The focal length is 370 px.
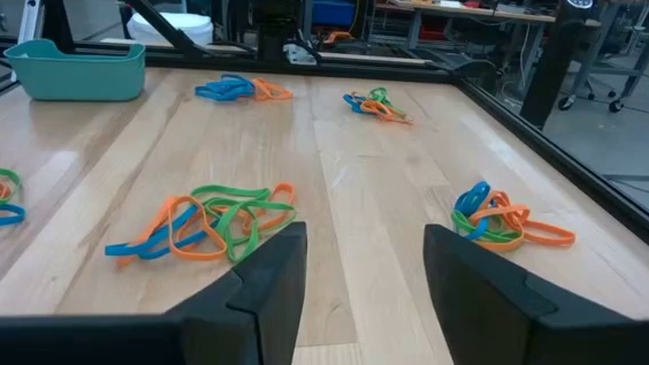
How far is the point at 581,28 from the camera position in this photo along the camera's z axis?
1576mm

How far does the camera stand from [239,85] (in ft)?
1.871

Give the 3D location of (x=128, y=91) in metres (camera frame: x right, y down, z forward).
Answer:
(-0.271, -0.126, 0.517)

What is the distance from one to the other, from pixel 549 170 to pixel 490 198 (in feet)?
0.520

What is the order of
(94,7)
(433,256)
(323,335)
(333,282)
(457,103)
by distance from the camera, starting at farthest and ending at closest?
(94,7), (457,103), (333,282), (323,335), (433,256)

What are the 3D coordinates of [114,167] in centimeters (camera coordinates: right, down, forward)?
(-21.2, -1.5, 37.9)

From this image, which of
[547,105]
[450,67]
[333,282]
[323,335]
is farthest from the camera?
[547,105]

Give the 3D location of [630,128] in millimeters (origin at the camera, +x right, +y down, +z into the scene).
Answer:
(2400, -424, 2853)

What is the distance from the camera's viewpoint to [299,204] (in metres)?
0.355

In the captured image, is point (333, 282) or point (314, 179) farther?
point (314, 179)

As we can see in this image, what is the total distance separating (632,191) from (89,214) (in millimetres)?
2548

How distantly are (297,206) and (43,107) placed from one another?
1.255 ft

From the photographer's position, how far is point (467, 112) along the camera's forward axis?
0.612 meters

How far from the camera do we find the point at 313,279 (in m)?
0.278

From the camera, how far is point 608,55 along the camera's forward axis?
9.822 ft

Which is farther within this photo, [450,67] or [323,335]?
[450,67]

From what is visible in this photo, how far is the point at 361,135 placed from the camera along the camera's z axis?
499mm

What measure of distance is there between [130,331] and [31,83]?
588 mm

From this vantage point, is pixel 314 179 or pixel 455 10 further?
pixel 455 10

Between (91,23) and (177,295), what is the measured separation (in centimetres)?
352.1

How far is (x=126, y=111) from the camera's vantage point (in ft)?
1.628

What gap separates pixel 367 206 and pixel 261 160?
13.4cm

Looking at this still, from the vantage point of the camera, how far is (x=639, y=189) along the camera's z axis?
2.044m
